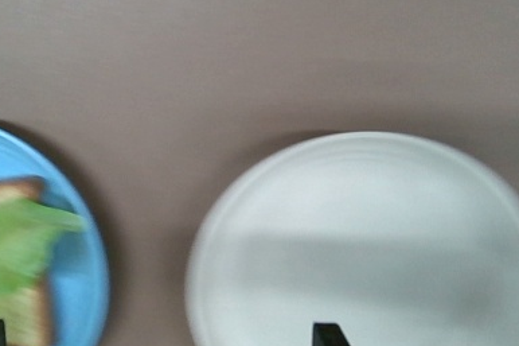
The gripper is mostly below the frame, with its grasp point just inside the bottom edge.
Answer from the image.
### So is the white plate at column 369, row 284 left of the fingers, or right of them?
Should be right.

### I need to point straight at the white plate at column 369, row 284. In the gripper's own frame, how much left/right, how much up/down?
Shift 11.6 cm right and 4.2 cm down.

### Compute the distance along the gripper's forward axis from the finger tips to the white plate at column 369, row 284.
14.6 cm forward.

